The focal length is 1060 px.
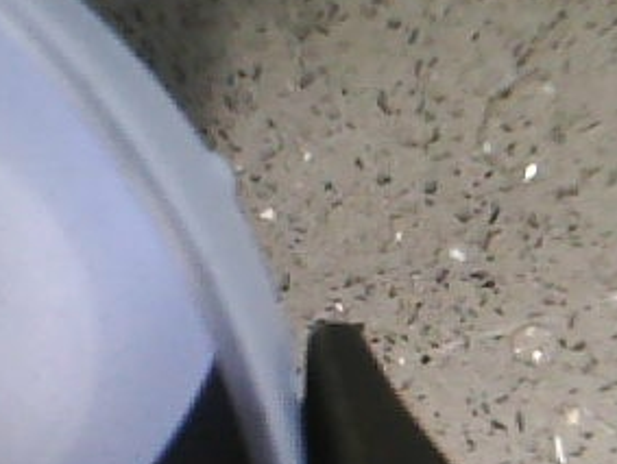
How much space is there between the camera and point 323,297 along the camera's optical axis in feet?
0.666

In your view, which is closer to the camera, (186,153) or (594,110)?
(186,153)

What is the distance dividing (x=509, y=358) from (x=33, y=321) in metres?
0.093

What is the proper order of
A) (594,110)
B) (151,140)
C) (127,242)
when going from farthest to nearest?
(594,110) > (127,242) > (151,140)

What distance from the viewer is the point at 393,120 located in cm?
19.8

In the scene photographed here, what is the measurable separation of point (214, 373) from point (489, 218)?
0.349 feet

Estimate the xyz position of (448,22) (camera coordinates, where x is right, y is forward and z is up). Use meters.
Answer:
(0.026, 0.195, 0.039)

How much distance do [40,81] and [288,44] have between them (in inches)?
3.10

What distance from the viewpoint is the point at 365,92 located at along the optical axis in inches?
7.77

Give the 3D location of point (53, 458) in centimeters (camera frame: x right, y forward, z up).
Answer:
(-3.5, 14.9, -3.0)

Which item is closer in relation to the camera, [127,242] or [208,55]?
[127,242]

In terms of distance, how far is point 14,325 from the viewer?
5.84 inches

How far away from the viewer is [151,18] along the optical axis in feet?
0.647

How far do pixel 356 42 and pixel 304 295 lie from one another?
0.159ft

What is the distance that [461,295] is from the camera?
201 millimetres

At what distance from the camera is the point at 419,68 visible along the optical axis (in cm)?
19.6

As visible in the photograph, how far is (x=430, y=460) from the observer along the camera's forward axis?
0.089 meters

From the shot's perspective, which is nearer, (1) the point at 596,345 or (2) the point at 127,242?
(2) the point at 127,242

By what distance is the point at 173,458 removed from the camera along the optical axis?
8.9cm

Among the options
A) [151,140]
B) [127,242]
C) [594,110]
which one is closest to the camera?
[151,140]

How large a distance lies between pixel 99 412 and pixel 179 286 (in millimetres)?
25

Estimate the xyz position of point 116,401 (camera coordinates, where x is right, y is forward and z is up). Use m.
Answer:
(-0.025, 0.144, -0.022)
